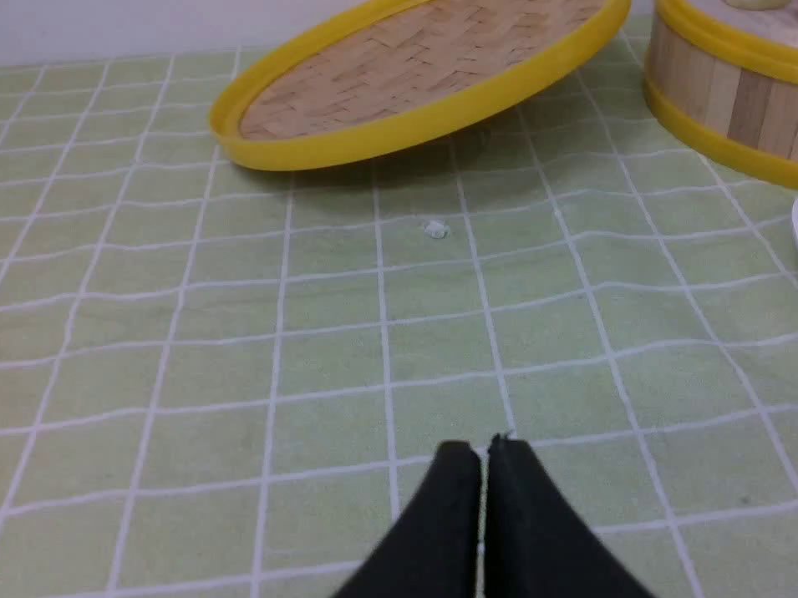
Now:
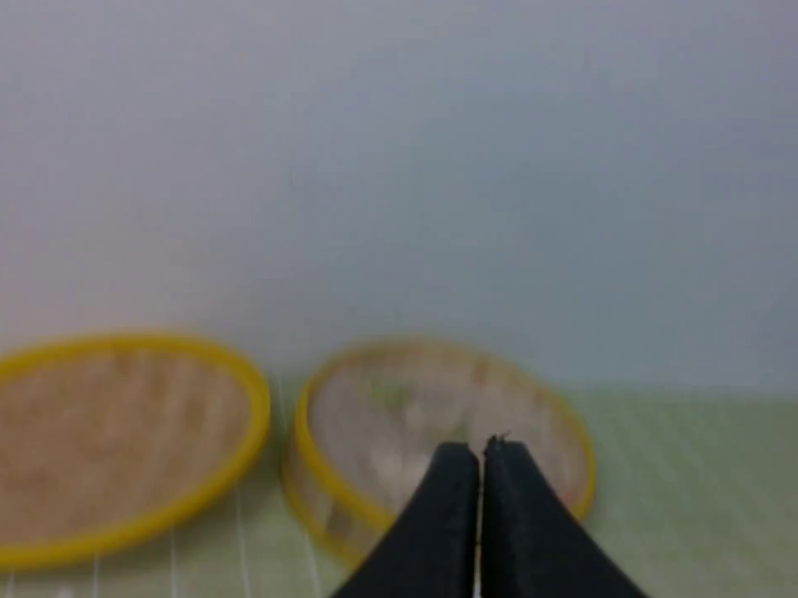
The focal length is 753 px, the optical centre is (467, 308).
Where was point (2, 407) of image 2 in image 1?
[335, 88]
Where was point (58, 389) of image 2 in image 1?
[386, 67]
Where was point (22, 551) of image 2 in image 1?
[379, 131]
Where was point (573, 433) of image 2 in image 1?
out of view
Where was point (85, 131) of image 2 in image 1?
out of view
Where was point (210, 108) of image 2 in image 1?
out of view
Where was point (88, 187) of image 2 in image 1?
out of view
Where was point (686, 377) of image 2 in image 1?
out of view
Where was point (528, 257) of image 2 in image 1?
out of view
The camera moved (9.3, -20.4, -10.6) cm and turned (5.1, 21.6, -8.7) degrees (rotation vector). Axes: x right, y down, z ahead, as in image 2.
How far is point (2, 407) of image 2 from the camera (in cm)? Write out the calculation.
Same point in image 1: (335, 88)
Lens distortion: small
Corrected for the turn = (335, 88) rotated by (-5.1, -21.6, 8.7) degrees = (51, 91)
Shift in y = 91 - 407 = -316 px
Pixels from centre = 91 - 308 = -217 px
Depth = (focal length · move down - pixels from centre · move ahead) / shift = (753 · (-20.4) - (-217) · (-10.6)) / (-316) = (-15361.2 - 2300.2) / (-316) = -17661.4 / (-316) = 55.9 cm
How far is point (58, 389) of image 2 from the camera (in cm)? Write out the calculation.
Same point in image 1: (386, 67)
Lens distortion: small
Corrected for the turn = (386, 67) rotated by (-5.1, -21.6, 8.7) degrees = (117, 84)
Shift in y = 84 - 389 = -305 px
Pixels from centre = 84 - 308 = -224 px
Depth = (focal length · move down - pixels from centre · move ahead) / shift = (753 · (-20.4) - (-224) · (-10.6)) / (-305) = (-15361.2 - 2374.4) / (-305) = -17735.6 / (-305) = 58.1 cm
